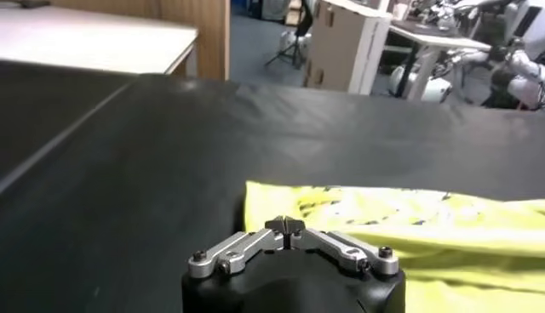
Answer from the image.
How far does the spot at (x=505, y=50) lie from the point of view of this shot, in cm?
143cm, roughly.
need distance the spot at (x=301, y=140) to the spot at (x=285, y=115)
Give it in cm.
It comes to 8cm.
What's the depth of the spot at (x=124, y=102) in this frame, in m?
0.46m, roughly.
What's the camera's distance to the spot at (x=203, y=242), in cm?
Roughly 25cm from the viewpoint.
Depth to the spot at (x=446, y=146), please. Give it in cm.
It's about 45cm away.
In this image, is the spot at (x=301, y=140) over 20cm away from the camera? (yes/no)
Yes
